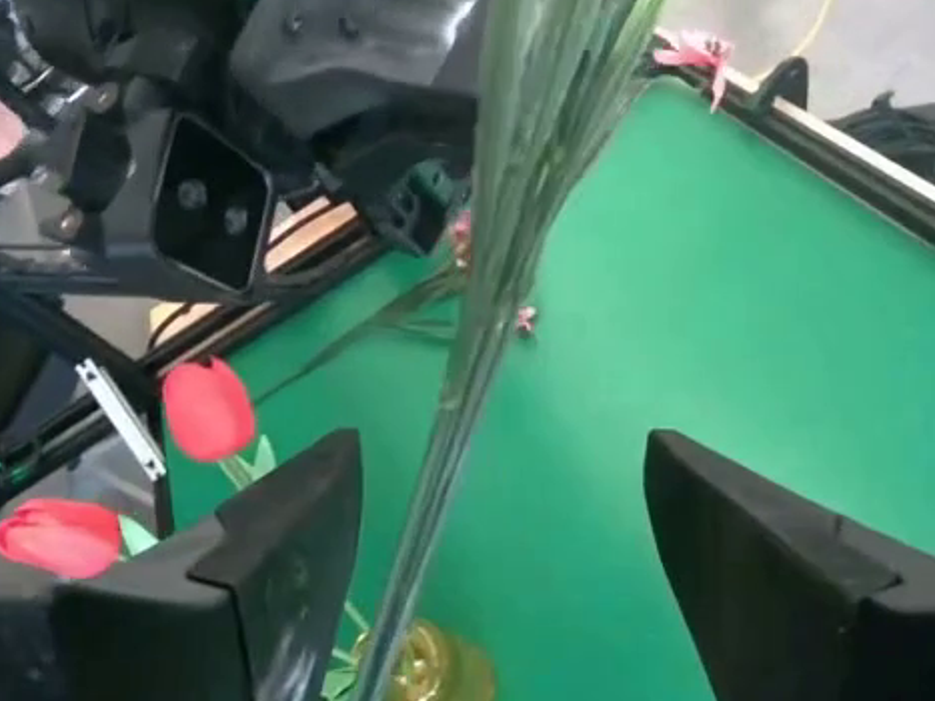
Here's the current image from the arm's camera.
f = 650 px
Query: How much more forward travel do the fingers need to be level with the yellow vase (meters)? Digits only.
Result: 0.203
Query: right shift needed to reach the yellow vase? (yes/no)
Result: no
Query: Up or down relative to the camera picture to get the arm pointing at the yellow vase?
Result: down
